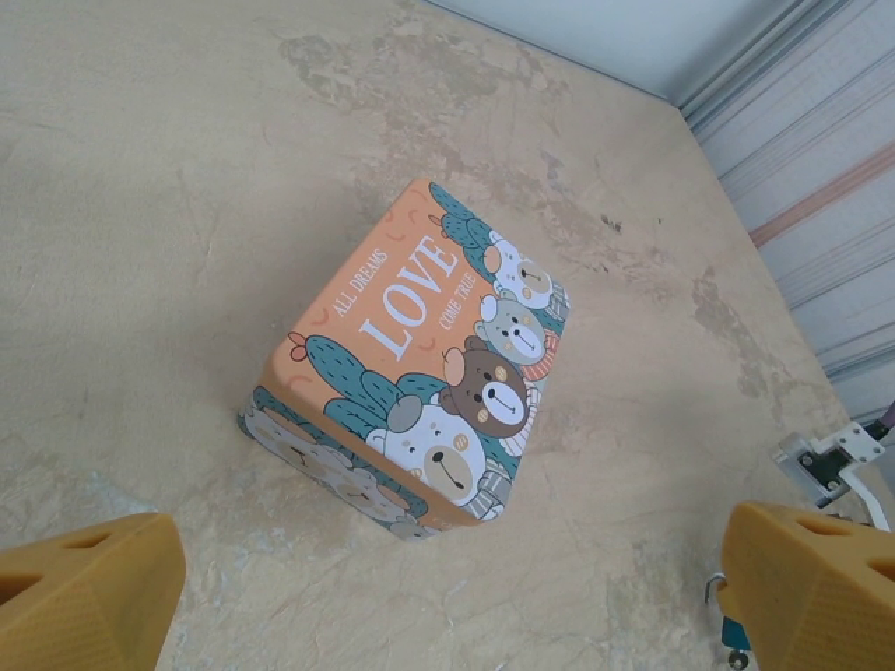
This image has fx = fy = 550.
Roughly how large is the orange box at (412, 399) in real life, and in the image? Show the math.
Physical size ~ 18.4 cm
Edge pixels: (337, 495), (526, 258)
Size in pixels = sqrt((526 - 337)**2 + (495 - 258)**2) = 303 px
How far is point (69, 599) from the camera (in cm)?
6.9
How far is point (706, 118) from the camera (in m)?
0.890
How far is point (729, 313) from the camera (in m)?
0.628
